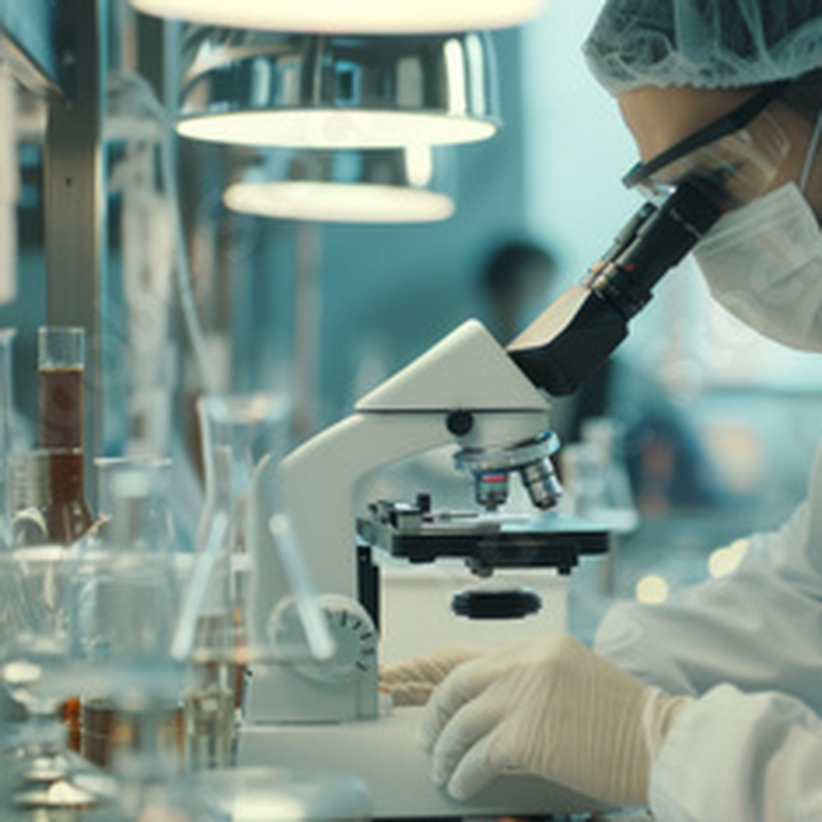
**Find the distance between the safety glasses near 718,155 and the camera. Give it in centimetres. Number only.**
164

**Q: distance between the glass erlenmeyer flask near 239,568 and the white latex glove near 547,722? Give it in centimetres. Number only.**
25

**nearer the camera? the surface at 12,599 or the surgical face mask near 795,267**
surface at 12,599

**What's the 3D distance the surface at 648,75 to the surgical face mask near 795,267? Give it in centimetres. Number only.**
16

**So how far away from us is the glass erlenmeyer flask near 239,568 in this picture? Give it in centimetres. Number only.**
134

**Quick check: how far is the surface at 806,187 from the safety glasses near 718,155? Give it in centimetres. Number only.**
6

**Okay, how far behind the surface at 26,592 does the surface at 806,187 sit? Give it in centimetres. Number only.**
27

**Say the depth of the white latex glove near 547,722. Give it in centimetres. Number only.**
149

